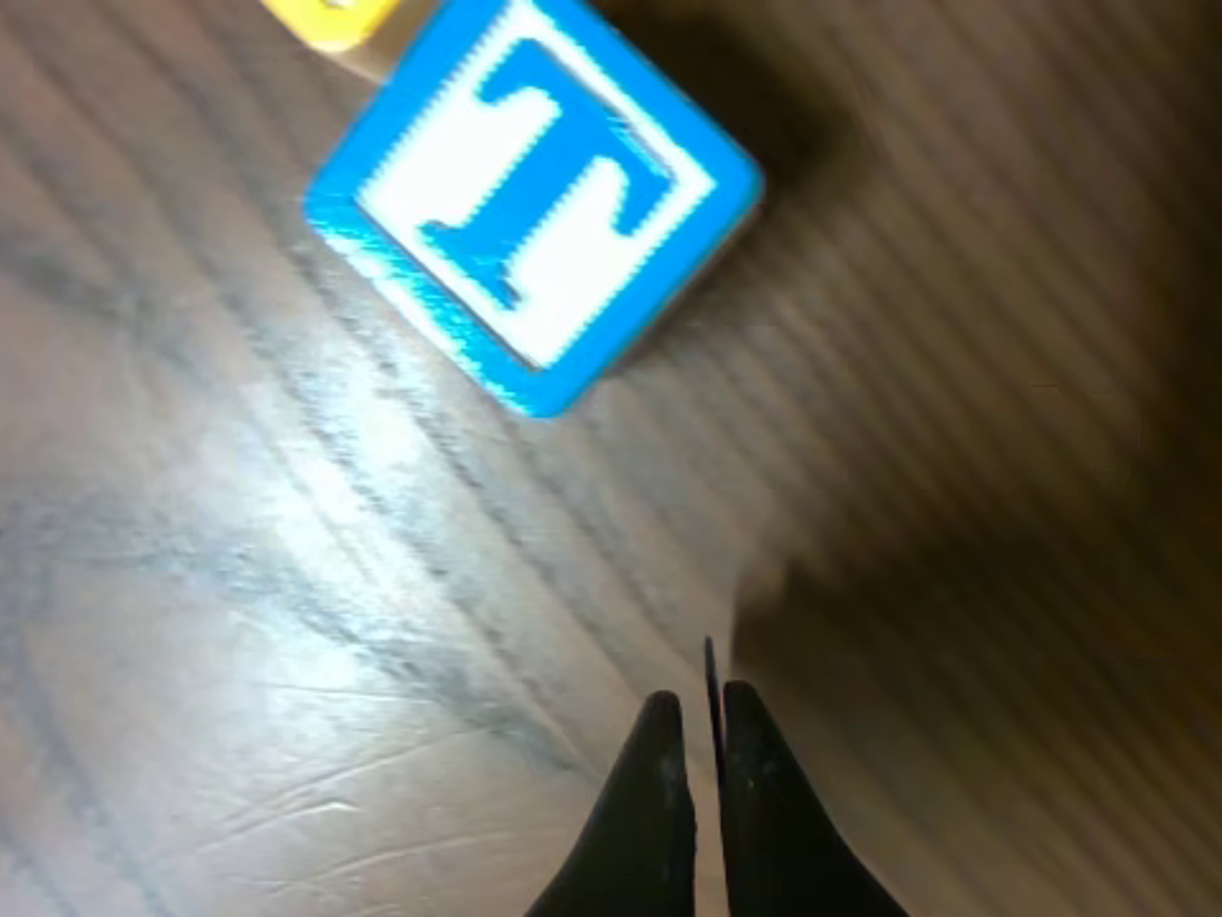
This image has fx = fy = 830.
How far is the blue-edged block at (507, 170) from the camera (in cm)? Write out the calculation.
True span ≈ 3.0 cm
Edge pixels: (398, 69), (660, 311)
Span in pixels = √((660 − 398)² + (311 − 69)²) = 357 px
Depth = focal length × true span ÷ span in pixels = 830 × 3.0 ÷ 357 = 7.0 cm
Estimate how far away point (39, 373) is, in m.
0.110
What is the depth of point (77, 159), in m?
0.103
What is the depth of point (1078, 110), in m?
0.092
